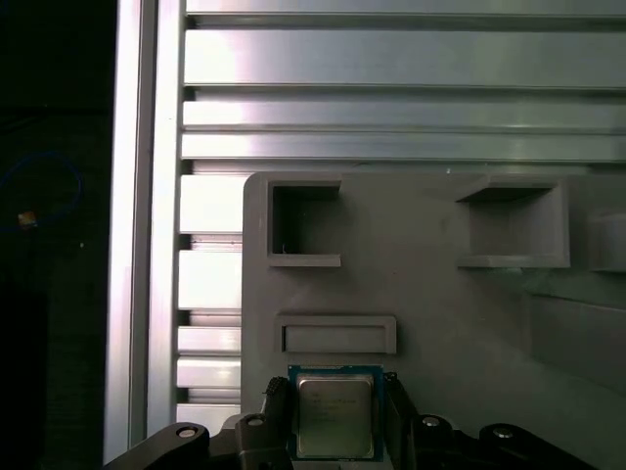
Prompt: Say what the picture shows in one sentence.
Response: A black gripper holds a computer processor chip over a grey fixture with raised walls, which rests on a ribbed metal surface.

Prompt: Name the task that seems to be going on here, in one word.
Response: Assembly

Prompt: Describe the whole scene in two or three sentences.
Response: Seen from above, a black two-fingered gripper at the bottom holds a square chip with a metal lid and a blue-green edge. Beyond it is a grey fixture with several raised walls and a rectangular frame, sitting on a shiny surface of silver metal profiles. The area to the left is dark, with a thin blue cable faintly visible.

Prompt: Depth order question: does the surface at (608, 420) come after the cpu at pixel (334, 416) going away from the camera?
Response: yes

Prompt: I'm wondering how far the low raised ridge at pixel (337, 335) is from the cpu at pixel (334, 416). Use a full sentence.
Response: As the crow flies, the cpu at pixel (334, 416) to the low raised ridge at pixel (337, 335) is 48 millimetres.

